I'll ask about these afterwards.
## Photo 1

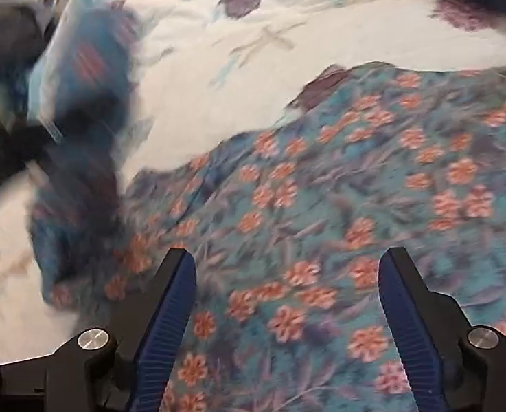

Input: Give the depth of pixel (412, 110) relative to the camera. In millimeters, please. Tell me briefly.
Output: 293 millimeters.
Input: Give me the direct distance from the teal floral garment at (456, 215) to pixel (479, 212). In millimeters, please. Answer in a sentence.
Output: It's about 13 millimeters.
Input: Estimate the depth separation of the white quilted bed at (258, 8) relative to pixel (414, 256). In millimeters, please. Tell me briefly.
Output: Approximately 534 millimeters.
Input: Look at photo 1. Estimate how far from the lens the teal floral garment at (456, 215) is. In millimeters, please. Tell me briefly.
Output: Somewhere near 209 millimeters.
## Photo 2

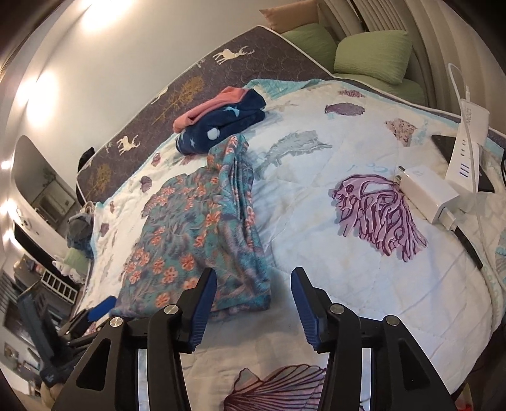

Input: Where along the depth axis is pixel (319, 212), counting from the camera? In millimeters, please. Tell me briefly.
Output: Roughly 169 millimeters from the viewpoint.
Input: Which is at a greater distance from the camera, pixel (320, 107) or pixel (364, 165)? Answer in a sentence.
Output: I'd go with pixel (320, 107).
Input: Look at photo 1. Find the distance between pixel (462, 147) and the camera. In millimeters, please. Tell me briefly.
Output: Maybe 241 millimeters.
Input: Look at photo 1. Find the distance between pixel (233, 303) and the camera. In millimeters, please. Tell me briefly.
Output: 239 millimeters or so.
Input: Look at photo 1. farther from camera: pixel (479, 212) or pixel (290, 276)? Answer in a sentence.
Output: My answer is pixel (290, 276).
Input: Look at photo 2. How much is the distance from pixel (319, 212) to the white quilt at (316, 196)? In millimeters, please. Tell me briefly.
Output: Best guess: 22 millimeters.
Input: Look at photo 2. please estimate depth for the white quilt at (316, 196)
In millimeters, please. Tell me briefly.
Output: Roughly 184 millimeters from the viewpoint.
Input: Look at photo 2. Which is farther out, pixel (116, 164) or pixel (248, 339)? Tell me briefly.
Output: pixel (116, 164)
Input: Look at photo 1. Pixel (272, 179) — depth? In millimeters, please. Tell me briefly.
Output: Estimated at 304 millimeters.
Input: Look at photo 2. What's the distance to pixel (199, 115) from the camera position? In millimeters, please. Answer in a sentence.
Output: I'd estimate 388 millimeters.
